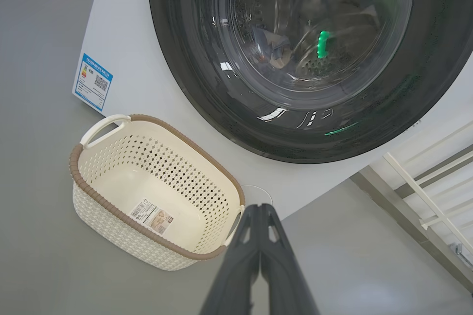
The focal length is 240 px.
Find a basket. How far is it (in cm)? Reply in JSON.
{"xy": [157, 196], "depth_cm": 51.3}
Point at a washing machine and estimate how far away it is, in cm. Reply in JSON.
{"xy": [298, 83], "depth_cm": 41.9}
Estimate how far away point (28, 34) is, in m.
0.524
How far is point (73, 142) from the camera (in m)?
0.464
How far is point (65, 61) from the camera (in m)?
0.550
